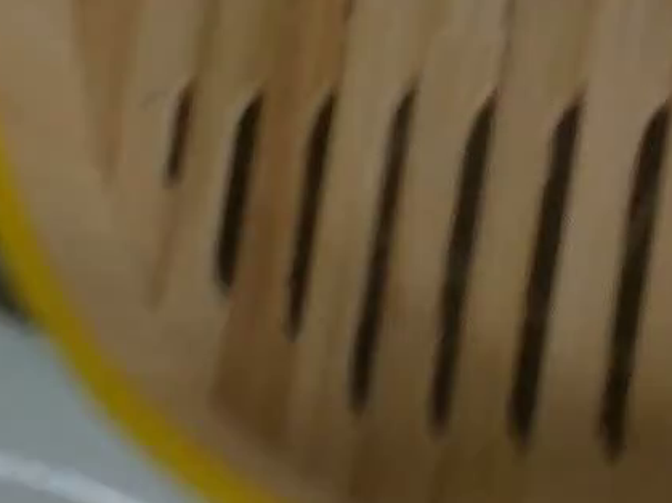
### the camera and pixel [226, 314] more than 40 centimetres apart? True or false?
false

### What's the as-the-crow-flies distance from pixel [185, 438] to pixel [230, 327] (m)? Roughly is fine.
0.04 metres

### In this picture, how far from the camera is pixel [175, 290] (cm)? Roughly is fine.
26 centimetres

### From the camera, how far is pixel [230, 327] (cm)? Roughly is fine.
26 centimetres

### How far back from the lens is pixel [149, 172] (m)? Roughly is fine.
0.27 metres

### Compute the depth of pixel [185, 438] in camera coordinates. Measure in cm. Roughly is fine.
22 centimetres

